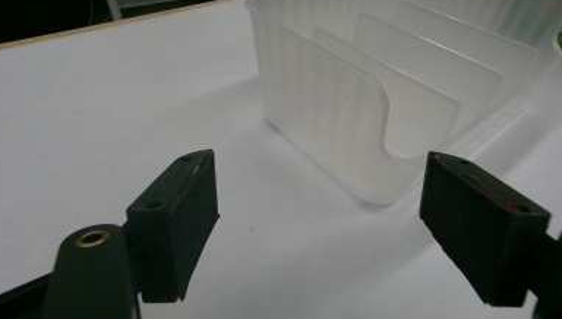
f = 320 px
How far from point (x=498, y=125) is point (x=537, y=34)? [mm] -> About 82 mm.
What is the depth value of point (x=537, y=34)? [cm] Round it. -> About 26 cm.
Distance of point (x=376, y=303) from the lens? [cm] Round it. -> About 16 cm.
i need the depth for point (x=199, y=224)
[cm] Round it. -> About 9 cm.
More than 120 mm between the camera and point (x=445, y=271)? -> Yes.
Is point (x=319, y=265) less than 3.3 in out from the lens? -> No.
